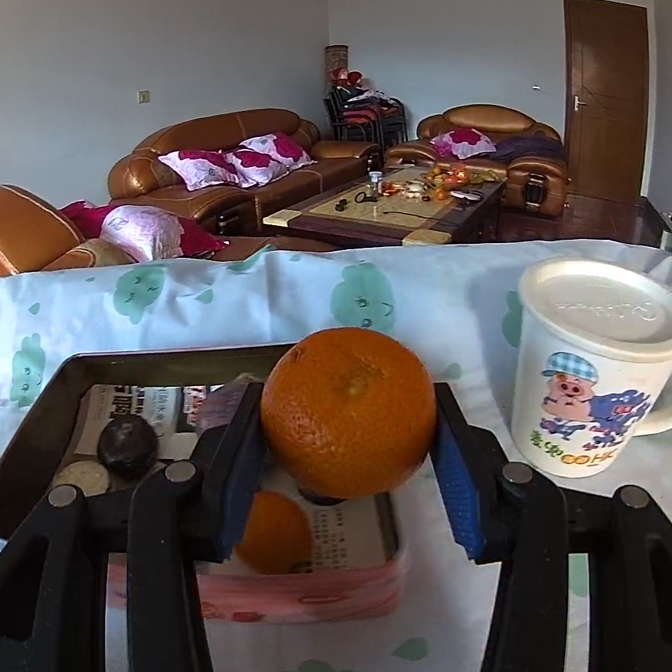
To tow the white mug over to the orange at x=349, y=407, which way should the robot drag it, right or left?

left

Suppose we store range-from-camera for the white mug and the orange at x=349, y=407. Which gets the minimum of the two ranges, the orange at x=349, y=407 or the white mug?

the orange

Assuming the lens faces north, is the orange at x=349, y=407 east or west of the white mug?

west

